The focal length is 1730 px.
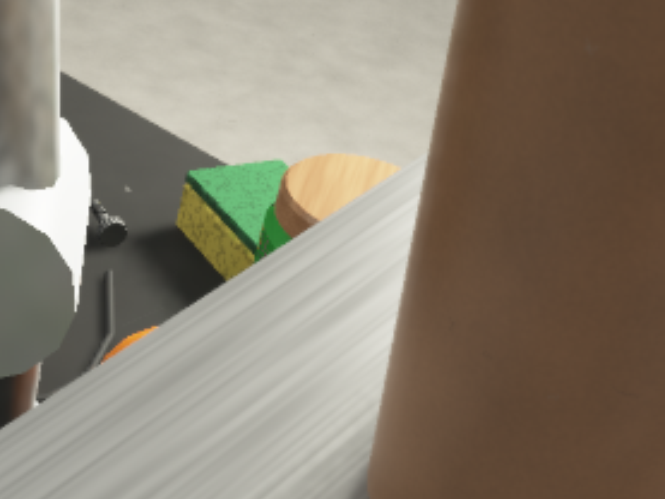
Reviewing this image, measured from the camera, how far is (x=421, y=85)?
2507mm

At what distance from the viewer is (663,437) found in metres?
0.238

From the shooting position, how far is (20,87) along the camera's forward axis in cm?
53.5

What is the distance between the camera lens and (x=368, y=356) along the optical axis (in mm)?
305

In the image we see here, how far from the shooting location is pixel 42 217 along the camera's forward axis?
54.9cm
